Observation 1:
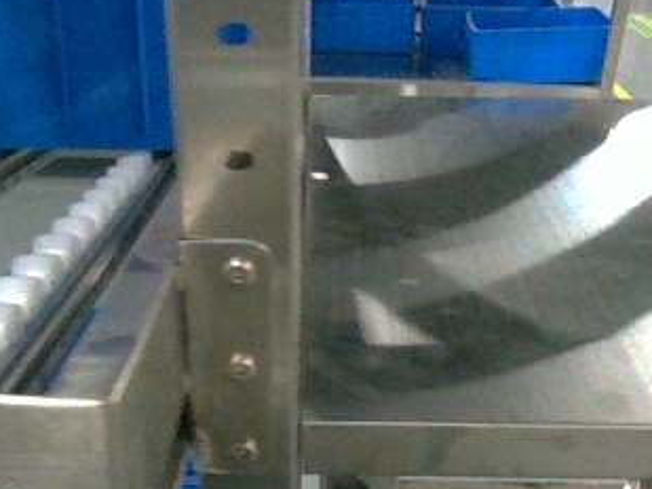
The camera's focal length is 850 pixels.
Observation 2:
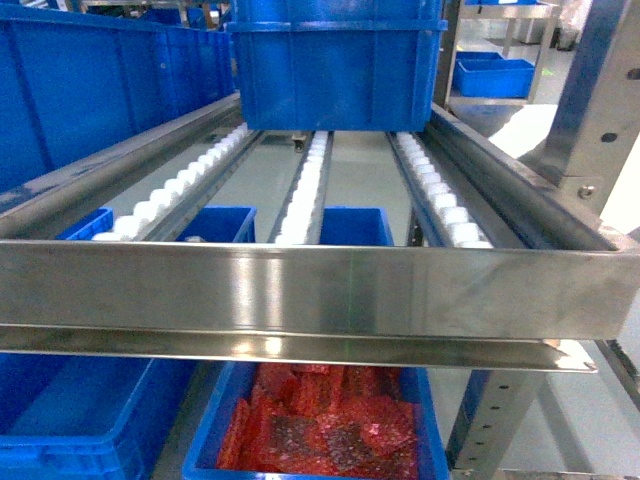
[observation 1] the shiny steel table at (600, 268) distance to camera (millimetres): 620
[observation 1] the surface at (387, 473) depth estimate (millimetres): 460
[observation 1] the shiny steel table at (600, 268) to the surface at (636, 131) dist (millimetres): 348
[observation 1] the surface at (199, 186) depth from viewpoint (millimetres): 341
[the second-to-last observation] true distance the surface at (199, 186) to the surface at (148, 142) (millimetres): 377
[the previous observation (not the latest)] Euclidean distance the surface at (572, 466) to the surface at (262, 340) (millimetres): 197
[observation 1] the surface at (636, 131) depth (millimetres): 916
